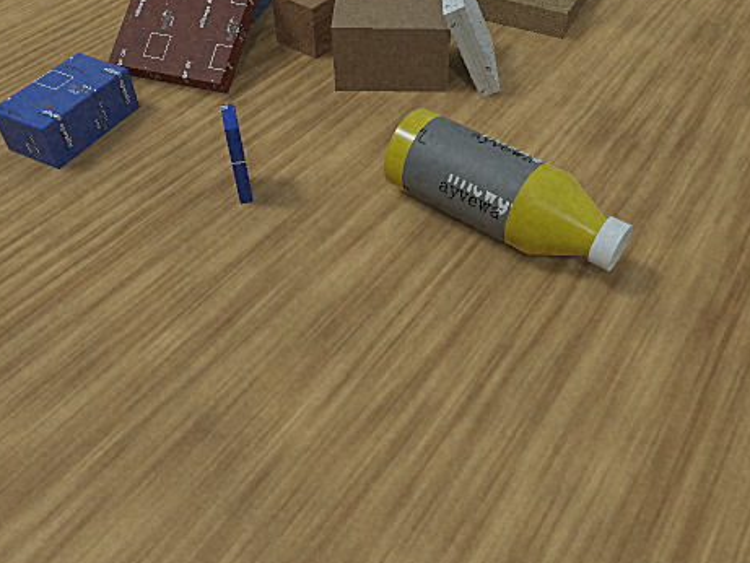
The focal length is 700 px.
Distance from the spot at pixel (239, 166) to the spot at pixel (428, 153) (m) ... 0.123 metres
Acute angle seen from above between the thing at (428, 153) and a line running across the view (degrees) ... 39 deg
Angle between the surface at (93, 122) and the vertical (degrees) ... 0 deg
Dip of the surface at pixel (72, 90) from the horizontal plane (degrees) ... 0 deg
